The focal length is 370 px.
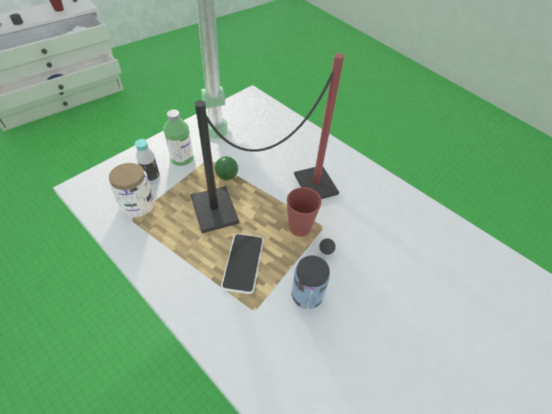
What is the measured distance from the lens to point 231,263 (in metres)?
0.867

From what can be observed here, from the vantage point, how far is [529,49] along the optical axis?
2291 mm

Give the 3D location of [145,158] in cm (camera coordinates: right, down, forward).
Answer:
(-33.4, -12.4, 95.1)

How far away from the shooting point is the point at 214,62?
96.0 cm

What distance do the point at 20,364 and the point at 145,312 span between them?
1.563 feet

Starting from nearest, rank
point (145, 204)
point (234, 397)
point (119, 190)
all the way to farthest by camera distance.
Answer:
point (234, 397) → point (119, 190) → point (145, 204)

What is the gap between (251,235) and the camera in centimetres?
92.1

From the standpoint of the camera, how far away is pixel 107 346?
1473 mm

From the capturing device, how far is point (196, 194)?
98.6 centimetres

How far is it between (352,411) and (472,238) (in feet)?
1.764

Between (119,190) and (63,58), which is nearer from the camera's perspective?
(119,190)

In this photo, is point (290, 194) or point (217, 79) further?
point (217, 79)

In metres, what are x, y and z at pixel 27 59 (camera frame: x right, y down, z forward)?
(-1.284, -0.760, 1.924)

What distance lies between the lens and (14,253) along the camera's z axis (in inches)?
67.55

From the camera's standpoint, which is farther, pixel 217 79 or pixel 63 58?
pixel 63 58

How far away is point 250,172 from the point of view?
42.07 inches

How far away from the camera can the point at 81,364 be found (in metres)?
1.425

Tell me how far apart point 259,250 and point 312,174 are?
0.956 feet

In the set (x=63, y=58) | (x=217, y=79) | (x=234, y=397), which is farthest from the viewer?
(x=63, y=58)

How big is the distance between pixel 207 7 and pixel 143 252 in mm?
581

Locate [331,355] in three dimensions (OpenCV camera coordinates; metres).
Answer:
(0.112, 0.301, 0.754)

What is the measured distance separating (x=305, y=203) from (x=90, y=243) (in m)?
1.282

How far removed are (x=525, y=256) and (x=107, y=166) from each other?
1899mm
